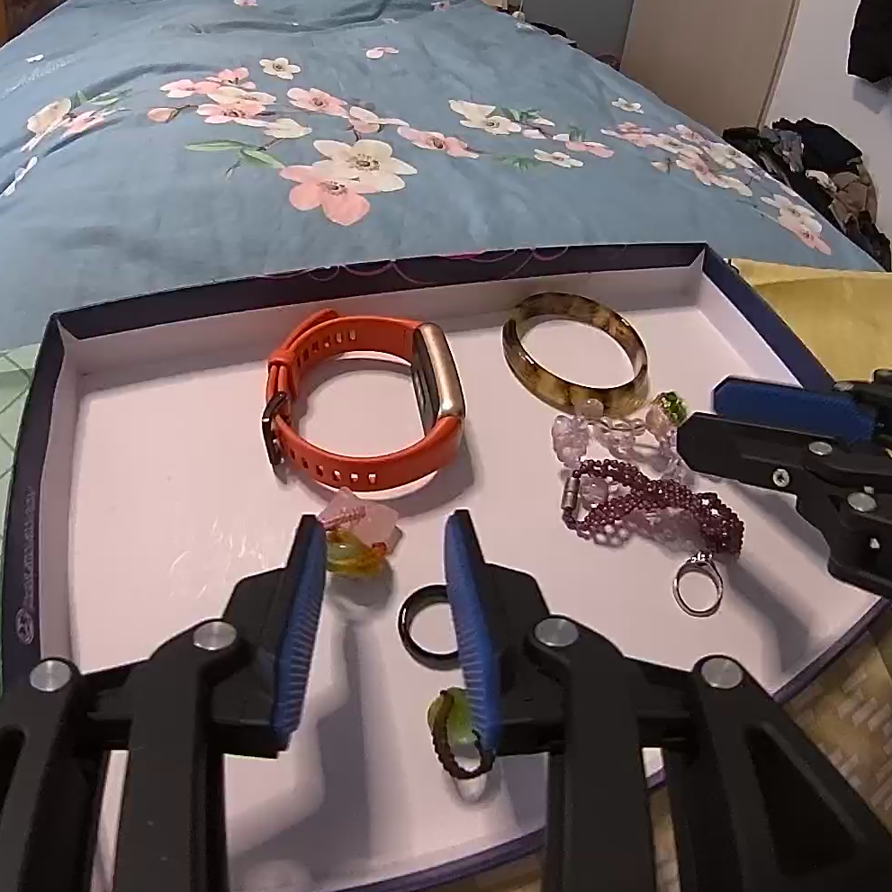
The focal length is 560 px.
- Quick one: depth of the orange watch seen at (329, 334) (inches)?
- About 7.8in
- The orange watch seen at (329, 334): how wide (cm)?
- About 6.2cm
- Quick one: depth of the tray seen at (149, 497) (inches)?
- About 6.4in
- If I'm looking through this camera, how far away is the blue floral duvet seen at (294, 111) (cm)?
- About 53.4cm
